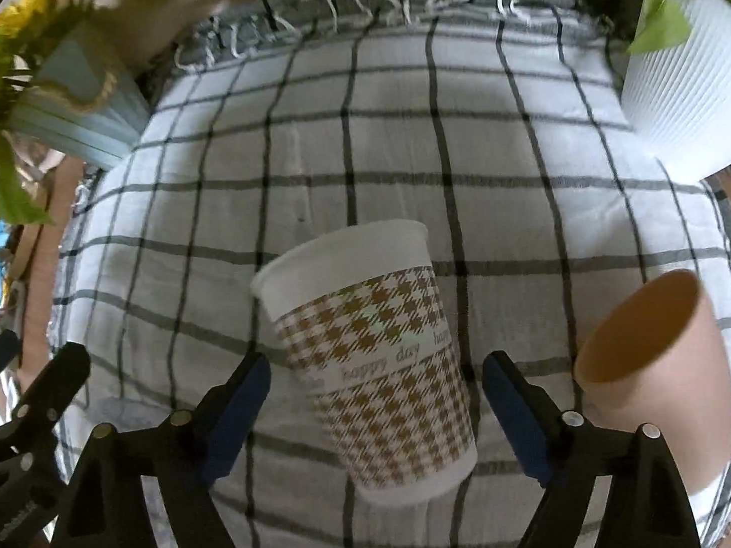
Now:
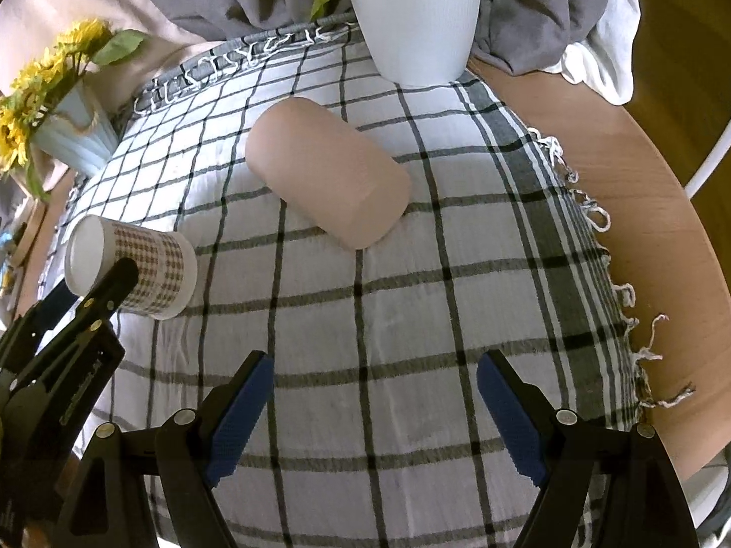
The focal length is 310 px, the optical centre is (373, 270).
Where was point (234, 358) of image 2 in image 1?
out of view
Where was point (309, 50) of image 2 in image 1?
[504, 30]
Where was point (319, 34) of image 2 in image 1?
[514, 6]
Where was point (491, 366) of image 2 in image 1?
on the gripper
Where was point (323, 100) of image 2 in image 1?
[587, 163]
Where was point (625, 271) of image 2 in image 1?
out of view
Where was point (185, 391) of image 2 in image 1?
out of view
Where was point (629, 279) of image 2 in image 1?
out of view
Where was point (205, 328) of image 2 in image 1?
out of view
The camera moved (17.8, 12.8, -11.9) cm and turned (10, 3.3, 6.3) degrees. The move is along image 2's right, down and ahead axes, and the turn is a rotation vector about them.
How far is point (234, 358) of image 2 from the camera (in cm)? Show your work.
Match in image 1: out of view, so can't triangulate
Depth ≈ 18.5 cm
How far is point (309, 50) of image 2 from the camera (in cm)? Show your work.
Match in image 1: (504, 30)
Lens distortion: too large to triangulate
Depth ≈ 36.0 cm
